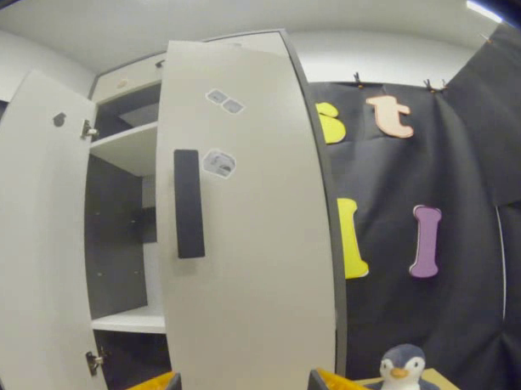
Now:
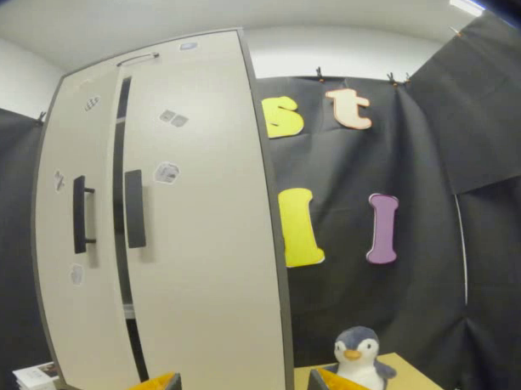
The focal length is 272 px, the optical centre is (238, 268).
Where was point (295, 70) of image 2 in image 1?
[333, 76]
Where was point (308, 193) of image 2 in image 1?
[352, 203]
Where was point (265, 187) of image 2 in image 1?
[323, 191]
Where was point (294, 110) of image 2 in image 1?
[335, 116]
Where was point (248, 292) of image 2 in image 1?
[304, 306]
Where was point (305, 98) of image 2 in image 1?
[345, 105]
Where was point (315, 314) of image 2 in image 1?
[357, 328]
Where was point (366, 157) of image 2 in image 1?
[409, 167]
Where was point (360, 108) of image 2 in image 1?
[401, 115]
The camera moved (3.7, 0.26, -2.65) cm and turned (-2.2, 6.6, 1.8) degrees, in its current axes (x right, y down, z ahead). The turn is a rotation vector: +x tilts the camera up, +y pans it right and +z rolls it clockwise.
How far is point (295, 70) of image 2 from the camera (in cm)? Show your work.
Match in image 1: (333, 76)
Lens distortion: too large to triangulate
Estimated depth ≈ 91.1 cm
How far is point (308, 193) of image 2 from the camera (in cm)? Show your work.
Match in image 1: (352, 203)
Lens distortion: too large to triangulate
Estimated depth ≈ 89.5 cm
